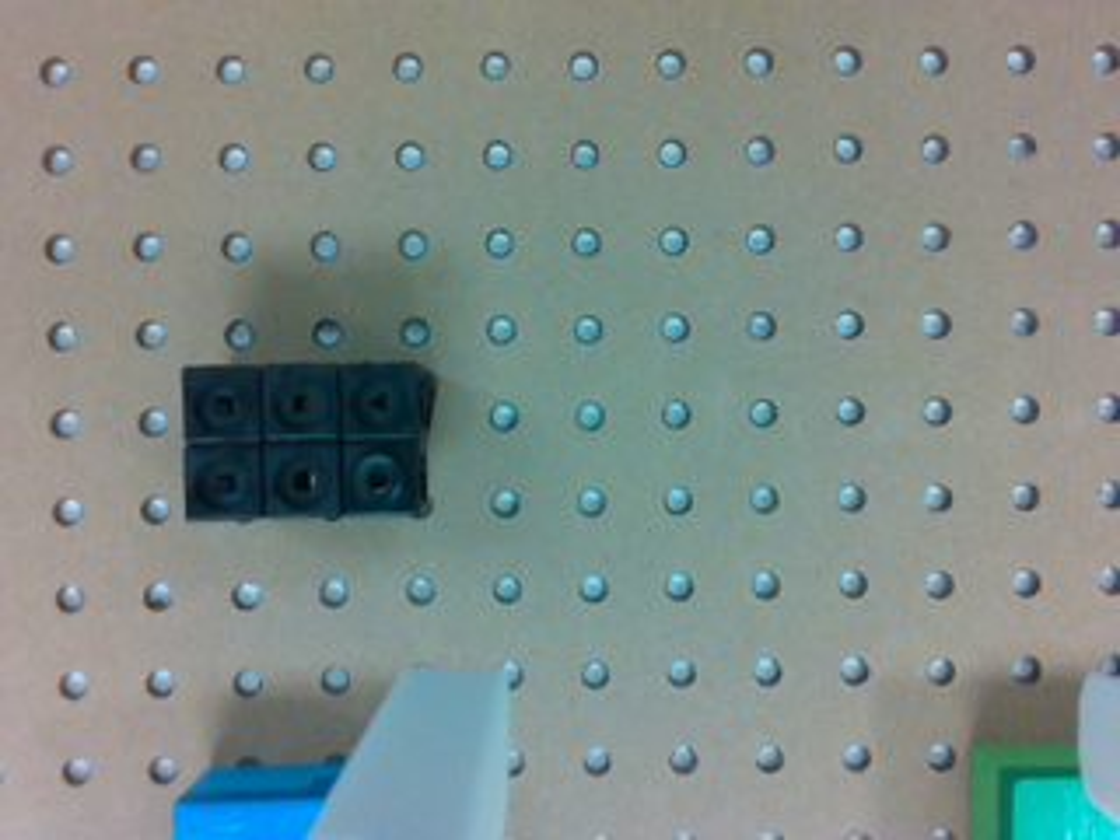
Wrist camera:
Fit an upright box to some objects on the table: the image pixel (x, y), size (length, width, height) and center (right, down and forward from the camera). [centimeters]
1. black plastic block: [379, 400]; [2.2, 1.9, 3.9]; [-4.5, -0.5, 29.5] cm

